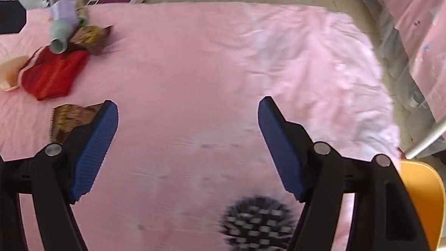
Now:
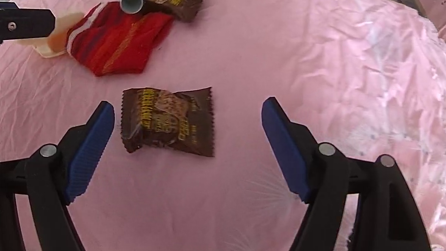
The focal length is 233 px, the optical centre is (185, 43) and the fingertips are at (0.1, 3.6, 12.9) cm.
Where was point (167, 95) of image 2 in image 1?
[77, 108]
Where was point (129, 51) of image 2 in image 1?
[57, 80]
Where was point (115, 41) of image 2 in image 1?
[48, 74]
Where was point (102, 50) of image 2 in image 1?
[40, 82]
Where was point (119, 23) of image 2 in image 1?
[51, 61]
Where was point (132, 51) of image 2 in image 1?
[59, 81]
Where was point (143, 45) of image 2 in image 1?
[65, 75]
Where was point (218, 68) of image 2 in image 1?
[119, 86]
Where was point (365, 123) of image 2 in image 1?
[239, 120]
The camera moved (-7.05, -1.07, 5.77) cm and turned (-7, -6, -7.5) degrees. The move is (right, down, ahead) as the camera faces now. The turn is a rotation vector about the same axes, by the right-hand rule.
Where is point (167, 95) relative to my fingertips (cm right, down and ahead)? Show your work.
In image 1: (77, 108)
Lens distortion: too large to triangulate
Estimated depth ≈ 14.6 cm
Right of the camera = (x - centre x) * depth / focal length = (167 - 185) * 14.6 / 233 = -1.1 cm
Down from the camera = (y - centre y) * depth / focal length = (95 - 43) * 14.6 / 233 = 3.3 cm
From the fingertips = (right, down, depth) - fingertips = (-1.1, 3.3, 14.6) - (0.1, 3.6, 12.9) = (-1.2, -0.3, 1.7) cm
Between the fingers? no
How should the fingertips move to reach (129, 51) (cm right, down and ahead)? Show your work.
In image 1: (57, 80)
Lens distortion: too large to triangulate
Estimated depth ≈ 17.4 cm
Right of the camera = (x - centre x) * depth / focal length = (129 - 185) * 17.4 / 233 = -4.2 cm
Down from the camera = (y - centre y) * depth / focal length = (51 - 43) * 17.4 / 233 = 0.6 cm
From the fingertips = (right, down, depth) - fingertips = (-4.2, 0.6, 17.4) - (0.1, 3.6, 12.9) = (-4.3, -3.0, 4.5) cm
Between the fingers? no
